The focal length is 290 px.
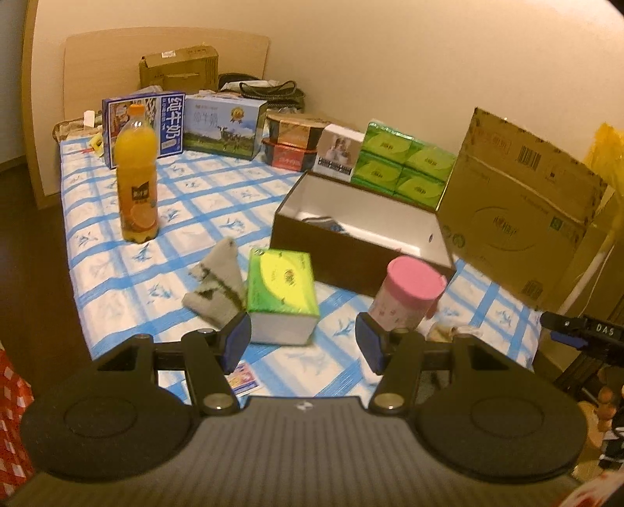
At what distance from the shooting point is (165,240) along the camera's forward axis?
21.81 inches

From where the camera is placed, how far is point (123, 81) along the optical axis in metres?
1.150

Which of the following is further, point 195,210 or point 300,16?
point 300,16

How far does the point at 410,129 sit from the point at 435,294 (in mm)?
1127

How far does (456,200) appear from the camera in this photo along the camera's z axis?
70.3cm

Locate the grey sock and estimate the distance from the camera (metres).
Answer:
(216, 282), 0.412 metres

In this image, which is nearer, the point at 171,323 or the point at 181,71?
the point at 171,323

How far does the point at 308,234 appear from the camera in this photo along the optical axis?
1.635 ft

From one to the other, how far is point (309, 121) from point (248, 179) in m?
0.304

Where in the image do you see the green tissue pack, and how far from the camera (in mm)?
(283,287), 407 mm

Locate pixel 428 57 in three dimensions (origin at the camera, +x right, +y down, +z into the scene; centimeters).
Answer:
(56.8, -87.0, 104.1)

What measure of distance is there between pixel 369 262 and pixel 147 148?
45.0cm

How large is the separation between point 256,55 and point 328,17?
0.596 metres

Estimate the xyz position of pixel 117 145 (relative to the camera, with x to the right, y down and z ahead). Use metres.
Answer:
(-0.339, -0.183, 0.424)

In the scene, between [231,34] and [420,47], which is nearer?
[420,47]

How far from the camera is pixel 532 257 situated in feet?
1.877

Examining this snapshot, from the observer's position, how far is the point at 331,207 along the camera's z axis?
0.727m

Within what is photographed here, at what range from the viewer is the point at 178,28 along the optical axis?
3.898ft

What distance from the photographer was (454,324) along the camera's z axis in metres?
0.523
